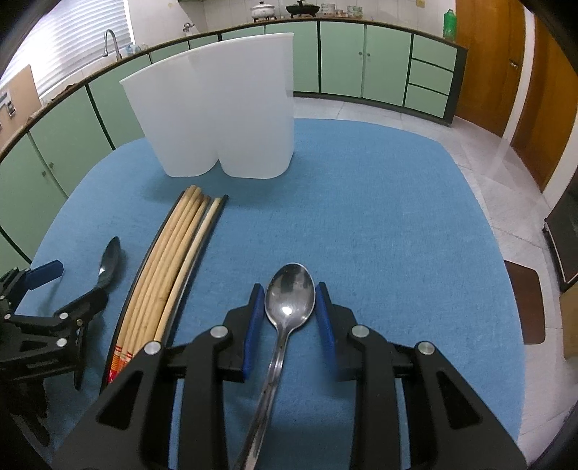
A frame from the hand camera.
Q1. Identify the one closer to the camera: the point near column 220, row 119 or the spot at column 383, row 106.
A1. the point near column 220, row 119

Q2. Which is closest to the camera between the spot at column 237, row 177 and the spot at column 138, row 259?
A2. the spot at column 138, row 259

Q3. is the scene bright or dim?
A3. bright and evenly lit

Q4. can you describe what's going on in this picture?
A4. a black gripper is reaching over a blue surface towards a shiny metal spoon, with a row of thin wooden and black sticks lying nearby. a white object with a notch in it stands at the far edge, and another black gripper is at the left by a dark utensil. behind it all are pale green cabinets and a tiled floor.

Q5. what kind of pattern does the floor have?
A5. square tiles with grout lines

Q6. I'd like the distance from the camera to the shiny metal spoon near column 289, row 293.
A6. approximately 12.3 cm

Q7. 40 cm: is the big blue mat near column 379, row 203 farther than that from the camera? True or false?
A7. false

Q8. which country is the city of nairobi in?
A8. kenya

